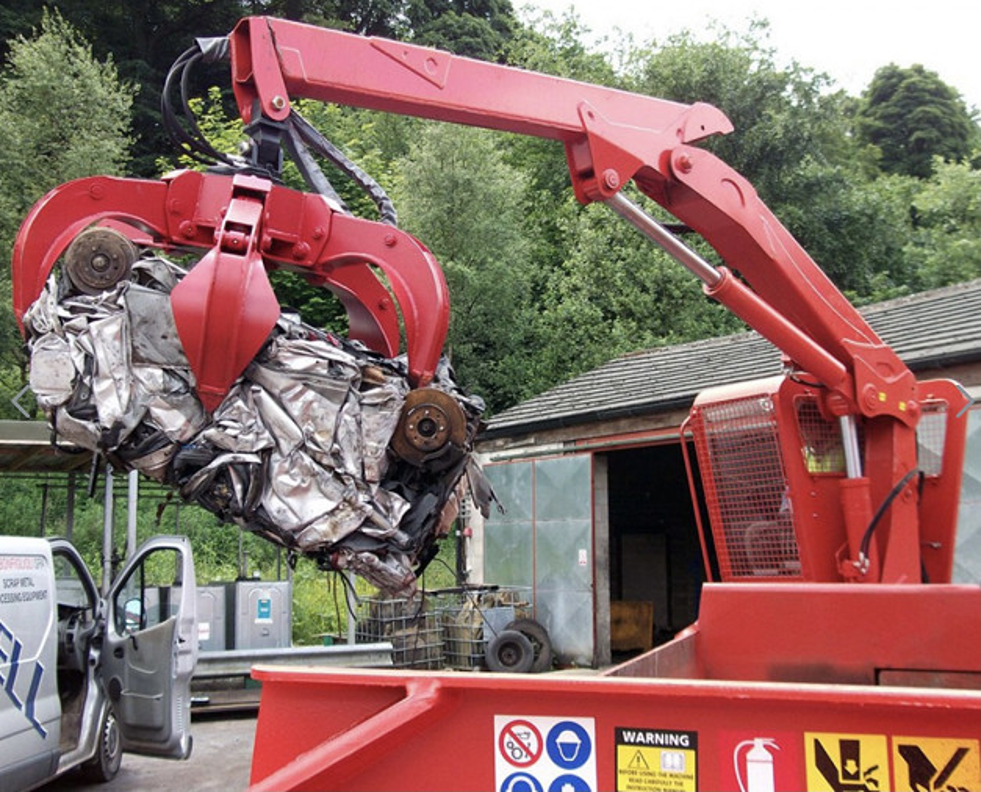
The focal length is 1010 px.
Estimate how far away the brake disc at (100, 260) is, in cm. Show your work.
Edges: (124, 235), (73, 286)
Physical size ≈ 31.6 cm
Size in pixels = √((124 − 73)² + (286 − 235)²) = 72 px
Distance from the camera = focal length × physical size / size in pixels = 1010 × 31.6 / 72 = 443.3 cm
